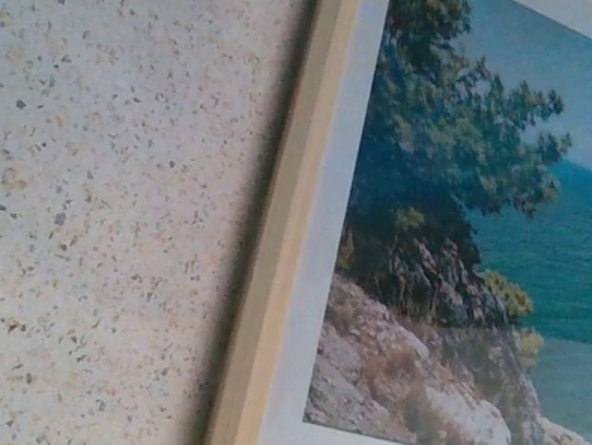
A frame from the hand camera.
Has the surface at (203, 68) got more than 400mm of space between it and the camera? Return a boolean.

false

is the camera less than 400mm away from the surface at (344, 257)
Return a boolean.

true

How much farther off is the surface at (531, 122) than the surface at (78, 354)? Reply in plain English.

About 156mm.

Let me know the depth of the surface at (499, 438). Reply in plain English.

Somewhere near 309mm.

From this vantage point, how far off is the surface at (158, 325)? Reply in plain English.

Somewhere near 248mm.

